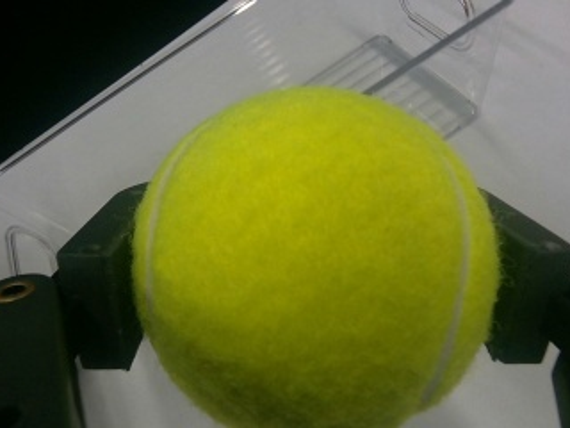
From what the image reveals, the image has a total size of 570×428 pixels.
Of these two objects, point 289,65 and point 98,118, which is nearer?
point 289,65

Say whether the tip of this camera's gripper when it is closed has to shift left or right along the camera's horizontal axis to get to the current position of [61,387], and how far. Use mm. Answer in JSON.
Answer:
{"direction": "left", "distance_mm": 35}

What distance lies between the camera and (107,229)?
79 millimetres

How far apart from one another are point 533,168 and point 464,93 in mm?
59

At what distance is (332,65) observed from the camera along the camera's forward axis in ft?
0.874

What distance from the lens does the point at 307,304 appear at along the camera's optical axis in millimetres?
66

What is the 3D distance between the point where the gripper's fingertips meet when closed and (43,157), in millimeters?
185

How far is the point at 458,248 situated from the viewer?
69 millimetres

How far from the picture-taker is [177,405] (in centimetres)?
19.5

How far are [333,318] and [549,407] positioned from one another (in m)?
0.144

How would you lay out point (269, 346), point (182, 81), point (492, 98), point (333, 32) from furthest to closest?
point (182, 81) → point (333, 32) → point (492, 98) → point (269, 346)

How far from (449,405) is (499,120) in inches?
5.89

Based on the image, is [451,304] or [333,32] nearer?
[451,304]

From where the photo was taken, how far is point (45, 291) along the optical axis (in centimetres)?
6.9

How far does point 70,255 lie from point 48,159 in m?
0.187

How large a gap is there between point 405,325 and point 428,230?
17 millimetres

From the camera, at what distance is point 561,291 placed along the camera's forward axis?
7.5cm

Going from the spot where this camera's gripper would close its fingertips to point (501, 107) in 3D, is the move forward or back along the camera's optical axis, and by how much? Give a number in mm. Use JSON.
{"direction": "forward", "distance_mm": 106}

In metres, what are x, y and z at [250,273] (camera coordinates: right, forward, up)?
(-0.006, 0.066, -0.010)

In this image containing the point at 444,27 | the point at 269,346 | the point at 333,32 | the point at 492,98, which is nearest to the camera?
the point at 269,346

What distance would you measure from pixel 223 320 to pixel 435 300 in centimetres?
3.7

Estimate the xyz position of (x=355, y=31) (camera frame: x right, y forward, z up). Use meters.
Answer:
(0.050, 0.275, 0.129)

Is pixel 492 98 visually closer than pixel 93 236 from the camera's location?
No

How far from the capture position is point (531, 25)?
0.238 metres

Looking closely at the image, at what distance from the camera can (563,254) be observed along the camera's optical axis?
0.238 feet

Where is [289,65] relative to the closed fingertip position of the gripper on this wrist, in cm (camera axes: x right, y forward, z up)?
(-0.1, 16.6, 11.3)

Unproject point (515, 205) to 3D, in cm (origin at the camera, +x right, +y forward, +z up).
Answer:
(11.3, 19.4, 0.4)
